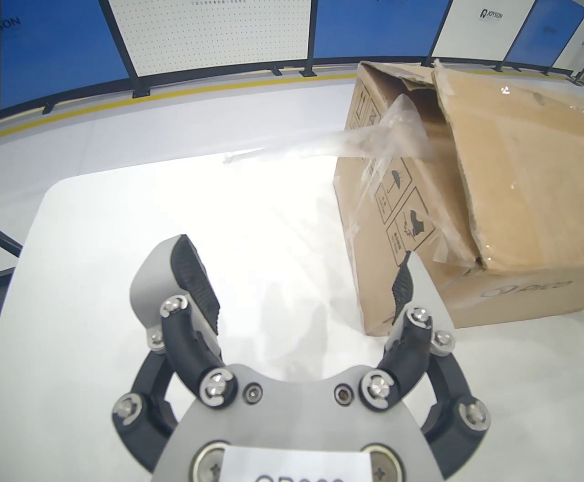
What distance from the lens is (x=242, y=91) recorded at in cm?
179.1

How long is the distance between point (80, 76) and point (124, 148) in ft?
2.706

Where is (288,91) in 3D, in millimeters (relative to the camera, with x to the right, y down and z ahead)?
(-86, -1317, 1861)

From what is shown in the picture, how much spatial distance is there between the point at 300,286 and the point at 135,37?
7.343 ft

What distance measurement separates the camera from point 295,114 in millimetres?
1664

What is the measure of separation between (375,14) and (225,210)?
8.838 ft

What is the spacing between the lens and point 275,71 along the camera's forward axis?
1995 millimetres

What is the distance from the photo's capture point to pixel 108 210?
298mm

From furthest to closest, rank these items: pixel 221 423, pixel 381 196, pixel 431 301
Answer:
pixel 381 196 → pixel 431 301 → pixel 221 423

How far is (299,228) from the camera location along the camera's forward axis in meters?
0.297

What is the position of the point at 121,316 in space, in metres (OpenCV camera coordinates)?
(-0.189, 0.079, 0.224)

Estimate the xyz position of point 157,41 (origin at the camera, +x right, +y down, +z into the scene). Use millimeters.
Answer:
(-1047, -1485, 1491)

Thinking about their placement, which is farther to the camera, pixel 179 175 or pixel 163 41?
pixel 163 41

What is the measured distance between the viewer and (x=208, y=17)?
4.908 feet

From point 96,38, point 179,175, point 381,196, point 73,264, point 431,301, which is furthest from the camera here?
point 96,38

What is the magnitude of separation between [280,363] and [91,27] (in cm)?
231.8

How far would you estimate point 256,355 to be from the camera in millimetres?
210

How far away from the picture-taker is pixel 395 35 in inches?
81.04

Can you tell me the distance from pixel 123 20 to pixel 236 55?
81.2 cm

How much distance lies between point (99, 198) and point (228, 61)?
6.910 feet

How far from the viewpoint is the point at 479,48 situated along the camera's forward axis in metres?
2.431

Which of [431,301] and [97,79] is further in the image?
[97,79]

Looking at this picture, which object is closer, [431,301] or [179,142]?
[431,301]
